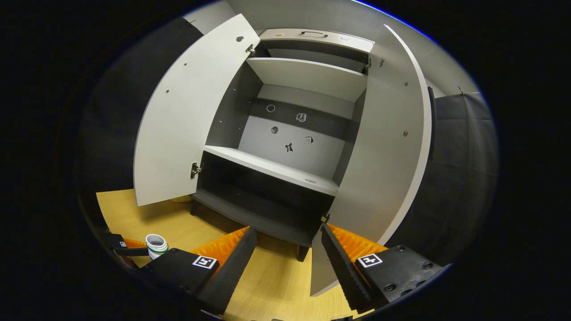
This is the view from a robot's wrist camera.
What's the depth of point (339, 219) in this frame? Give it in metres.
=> 0.292 metres or so.
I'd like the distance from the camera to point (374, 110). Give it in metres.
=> I'd say 0.263 metres.
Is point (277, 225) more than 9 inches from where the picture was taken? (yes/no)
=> Yes
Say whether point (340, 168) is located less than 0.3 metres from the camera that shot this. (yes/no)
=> No
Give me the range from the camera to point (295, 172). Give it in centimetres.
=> Somewhere near 51.8 centimetres.
